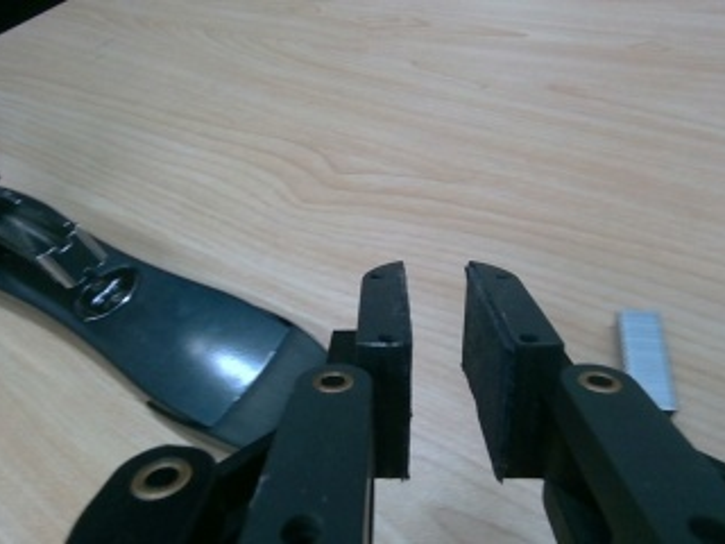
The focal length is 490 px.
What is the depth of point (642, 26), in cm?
30.2
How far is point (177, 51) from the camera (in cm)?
38.6
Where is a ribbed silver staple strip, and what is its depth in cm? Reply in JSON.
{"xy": [640, 323], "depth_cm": 16.2}
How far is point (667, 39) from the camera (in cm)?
28.7
